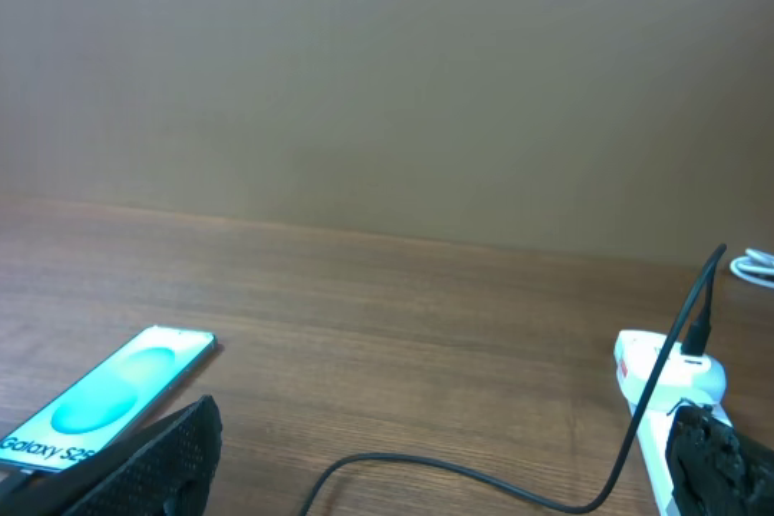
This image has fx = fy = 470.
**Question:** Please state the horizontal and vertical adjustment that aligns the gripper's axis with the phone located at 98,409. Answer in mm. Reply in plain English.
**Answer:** Aligning the claw with the phone located at 98,409 in the gripper's own frame takes 244 millimetres left and 159 millimetres down.

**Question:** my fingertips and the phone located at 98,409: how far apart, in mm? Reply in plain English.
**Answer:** The straight-line distance between the gripper tips and the phone located at 98,409 is 339 millimetres.

